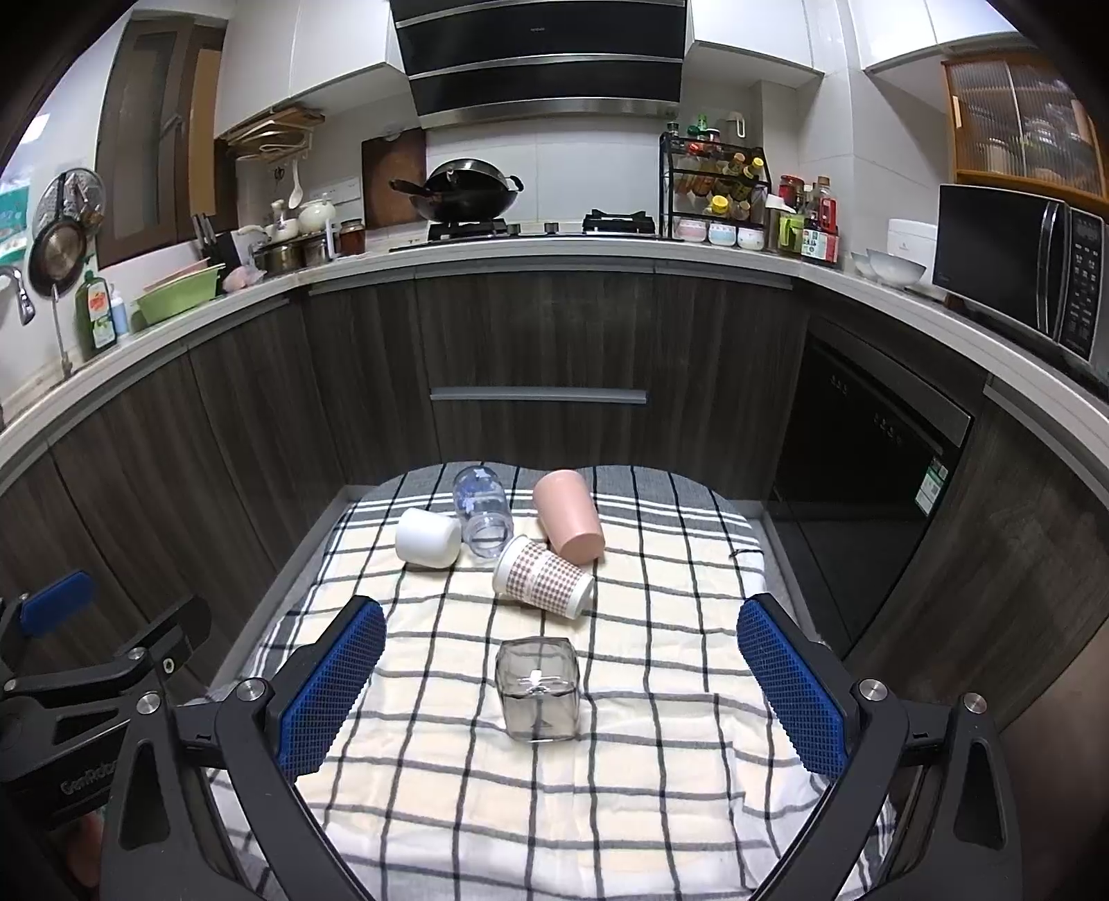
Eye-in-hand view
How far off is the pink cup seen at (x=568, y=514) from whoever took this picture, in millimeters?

508 mm from the camera.

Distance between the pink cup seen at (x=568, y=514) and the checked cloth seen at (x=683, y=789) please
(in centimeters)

Looks like 33.1 cm.

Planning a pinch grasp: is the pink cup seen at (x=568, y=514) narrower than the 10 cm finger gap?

Yep

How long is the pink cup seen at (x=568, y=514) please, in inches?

4.8 in end to end.

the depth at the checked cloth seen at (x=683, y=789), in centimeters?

Roughly 27.7 cm from the viewpoint.

